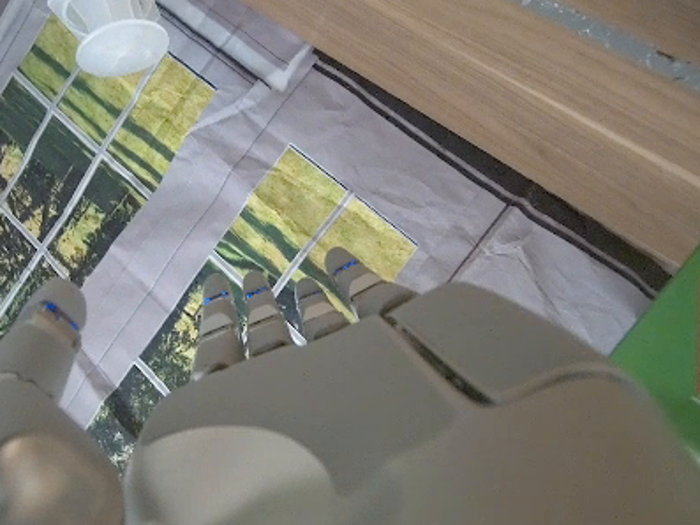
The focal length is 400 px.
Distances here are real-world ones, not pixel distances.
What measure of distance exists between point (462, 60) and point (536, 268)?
25.8 cm

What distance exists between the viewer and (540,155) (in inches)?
19.81

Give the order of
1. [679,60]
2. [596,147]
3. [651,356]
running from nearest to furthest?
[651,356] → [679,60] → [596,147]

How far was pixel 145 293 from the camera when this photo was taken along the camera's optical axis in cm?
56.9

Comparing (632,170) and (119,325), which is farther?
(119,325)

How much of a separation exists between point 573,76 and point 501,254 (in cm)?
23.5

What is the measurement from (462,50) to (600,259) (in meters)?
0.298

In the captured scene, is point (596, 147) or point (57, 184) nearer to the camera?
point (596, 147)

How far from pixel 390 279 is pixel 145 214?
1.286 ft

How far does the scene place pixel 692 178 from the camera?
15.68 inches

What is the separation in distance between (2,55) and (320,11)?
25.13 inches

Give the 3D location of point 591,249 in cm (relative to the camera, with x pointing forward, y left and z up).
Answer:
(55.8, -27.9, 1.5)

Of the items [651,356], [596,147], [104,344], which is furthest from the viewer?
[104,344]

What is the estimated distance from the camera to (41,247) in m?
0.595

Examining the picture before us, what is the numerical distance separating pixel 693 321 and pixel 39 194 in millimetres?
808

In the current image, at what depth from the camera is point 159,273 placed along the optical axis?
22.47 inches

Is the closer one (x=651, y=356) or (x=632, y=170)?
(x=651, y=356)

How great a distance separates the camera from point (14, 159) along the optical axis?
23.88 inches

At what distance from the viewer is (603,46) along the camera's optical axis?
0.322m

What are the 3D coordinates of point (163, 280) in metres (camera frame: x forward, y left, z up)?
(0.570, 0.292, -0.027)

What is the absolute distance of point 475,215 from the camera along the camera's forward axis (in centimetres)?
57.1

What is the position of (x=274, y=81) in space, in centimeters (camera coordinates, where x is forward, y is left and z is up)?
(59.5, 11.9, 25.6)

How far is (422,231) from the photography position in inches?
22.41
